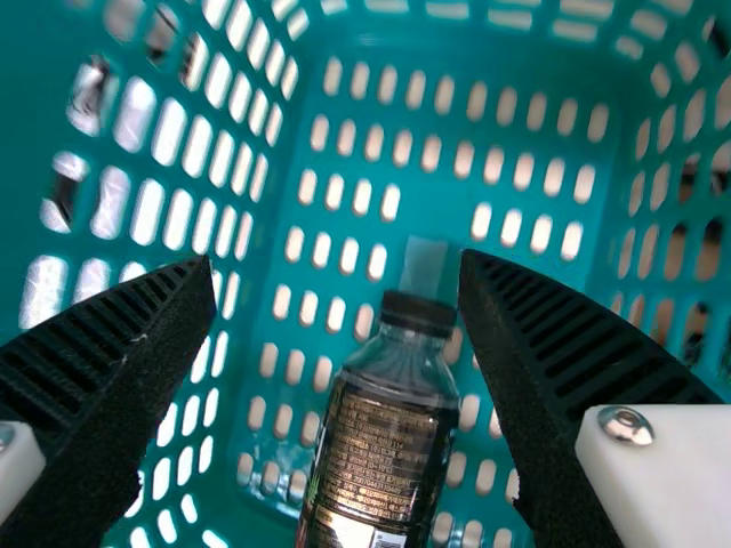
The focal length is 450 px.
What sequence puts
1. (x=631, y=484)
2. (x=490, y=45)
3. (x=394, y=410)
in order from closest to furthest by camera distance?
(x=631, y=484) → (x=394, y=410) → (x=490, y=45)

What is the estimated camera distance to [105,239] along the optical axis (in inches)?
6.73

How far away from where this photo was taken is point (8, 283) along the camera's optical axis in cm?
13.8

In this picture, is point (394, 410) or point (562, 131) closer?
point (394, 410)

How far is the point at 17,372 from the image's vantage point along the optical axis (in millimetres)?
83

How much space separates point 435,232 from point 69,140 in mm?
192

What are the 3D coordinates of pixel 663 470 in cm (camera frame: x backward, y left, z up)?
(-6.3, -4.2, -2.9)

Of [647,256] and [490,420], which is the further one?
[490,420]

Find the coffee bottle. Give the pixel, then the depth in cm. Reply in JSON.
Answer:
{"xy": [383, 451], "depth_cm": 20.9}

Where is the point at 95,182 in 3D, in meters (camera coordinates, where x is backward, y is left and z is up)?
(-0.162, 0.099, 0.031)

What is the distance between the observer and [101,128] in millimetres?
159

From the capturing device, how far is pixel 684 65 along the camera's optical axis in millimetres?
203

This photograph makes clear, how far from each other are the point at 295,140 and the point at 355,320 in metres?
0.122

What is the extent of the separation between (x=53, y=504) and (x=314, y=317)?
0.722 ft

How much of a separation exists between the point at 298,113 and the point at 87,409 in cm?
24.2

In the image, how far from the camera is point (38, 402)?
0.077 metres

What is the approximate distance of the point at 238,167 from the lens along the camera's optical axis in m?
0.250

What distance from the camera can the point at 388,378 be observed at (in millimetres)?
219
